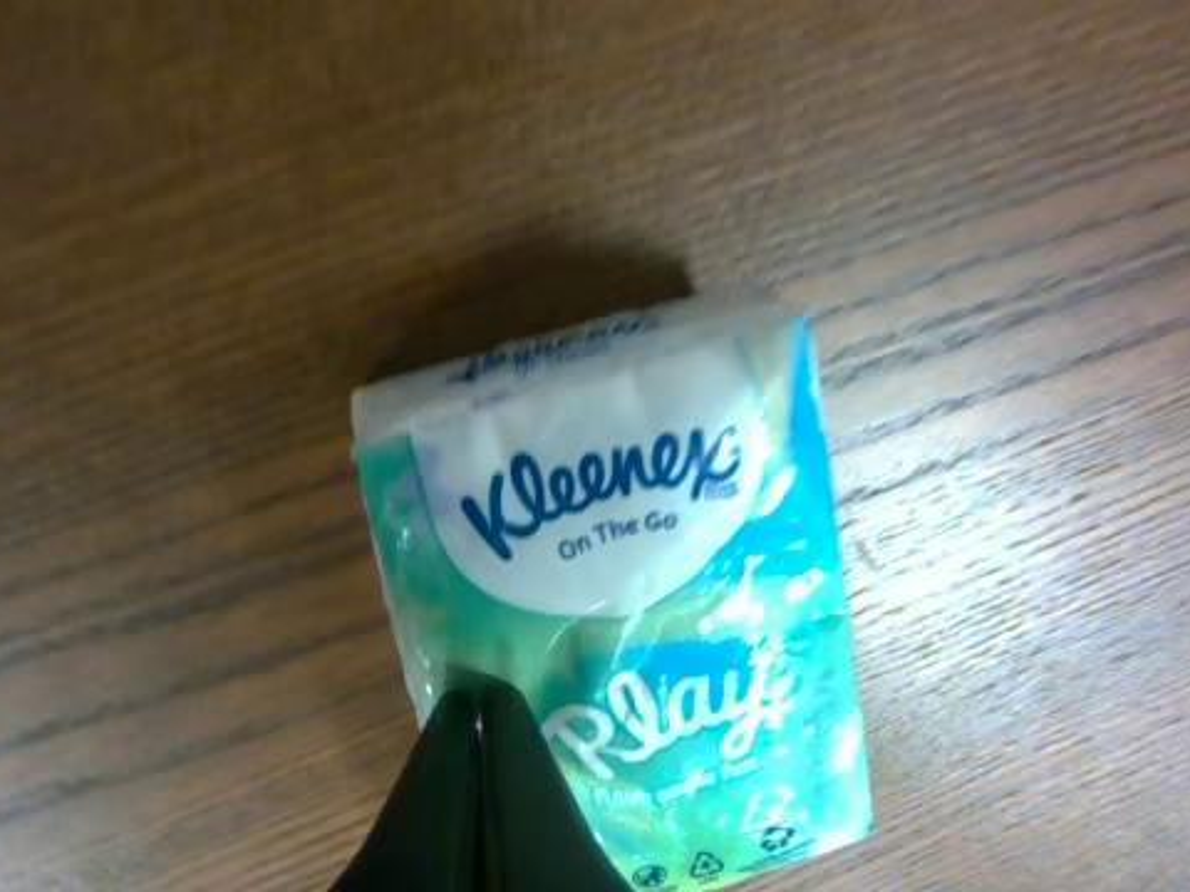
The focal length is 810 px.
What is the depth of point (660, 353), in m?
0.086
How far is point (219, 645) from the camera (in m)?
0.110
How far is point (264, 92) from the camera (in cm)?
9.4
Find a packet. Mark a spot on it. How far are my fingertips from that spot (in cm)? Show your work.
Where the fingertips would meet: at (480, 732), depth ≈ 9.5 cm
Packet: at (598, 484), depth ≈ 8.7 cm
Ahead = object depth − fingertip depth = 8.7 − 9.5 = -0.8 cm
Right of the fingertips ≈ 1.3 cm
Down from the fingertips ≈ -3.0 cm
Distance = √(ahead² + right² + down²) = √((-0.8)² + 1.3² + (-3.0)²) = 3.4 cm
